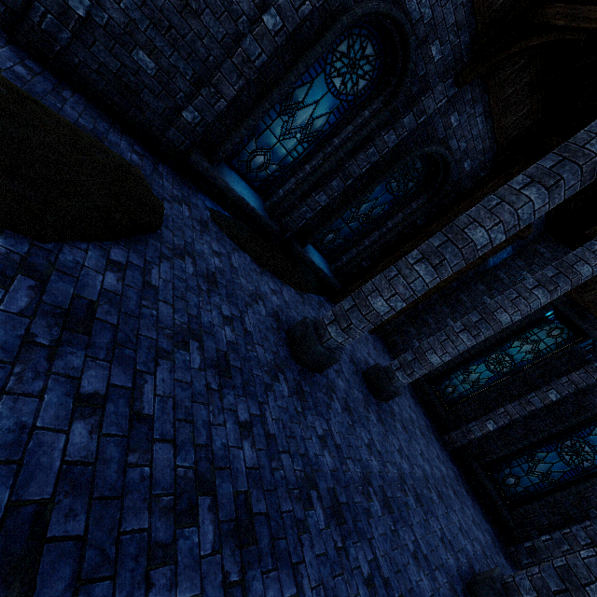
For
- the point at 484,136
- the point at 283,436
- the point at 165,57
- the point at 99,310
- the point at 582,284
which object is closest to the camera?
the point at 99,310

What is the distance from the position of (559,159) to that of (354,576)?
5.46 metres

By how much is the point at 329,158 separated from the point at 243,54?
2389 mm

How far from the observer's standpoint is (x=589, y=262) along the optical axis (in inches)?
225

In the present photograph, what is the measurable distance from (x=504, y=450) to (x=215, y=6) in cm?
1255

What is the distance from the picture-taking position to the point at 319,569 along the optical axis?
2.73 metres

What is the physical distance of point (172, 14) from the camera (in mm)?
4359

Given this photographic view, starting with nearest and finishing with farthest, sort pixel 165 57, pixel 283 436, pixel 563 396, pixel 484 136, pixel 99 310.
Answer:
pixel 99 310 → pixel 283 436 → pixel 165 57 → pixel 484 136 → pixel 563 396

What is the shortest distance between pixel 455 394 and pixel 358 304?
330 inches

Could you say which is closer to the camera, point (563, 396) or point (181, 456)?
point (181, 456)

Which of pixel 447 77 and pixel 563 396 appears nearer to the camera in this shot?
pixel 447 77

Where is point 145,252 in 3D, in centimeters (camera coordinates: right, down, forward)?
(-182, -55, 355)

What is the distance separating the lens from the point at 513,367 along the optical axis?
10070 millimetres

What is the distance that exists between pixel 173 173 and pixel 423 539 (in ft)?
25.1

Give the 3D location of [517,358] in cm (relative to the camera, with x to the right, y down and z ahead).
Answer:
(741, 204, 1012)

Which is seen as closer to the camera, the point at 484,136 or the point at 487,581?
the point at 487,581

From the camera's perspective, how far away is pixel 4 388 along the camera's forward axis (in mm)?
1730

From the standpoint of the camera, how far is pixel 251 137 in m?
6.20

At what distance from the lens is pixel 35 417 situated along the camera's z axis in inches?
69.5

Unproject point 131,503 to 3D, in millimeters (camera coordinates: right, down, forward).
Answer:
(-1056, 1291, 1883)

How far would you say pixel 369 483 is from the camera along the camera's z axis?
4426 mm

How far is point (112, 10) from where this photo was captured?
4172mm

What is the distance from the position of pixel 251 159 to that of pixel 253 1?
2.49 metres
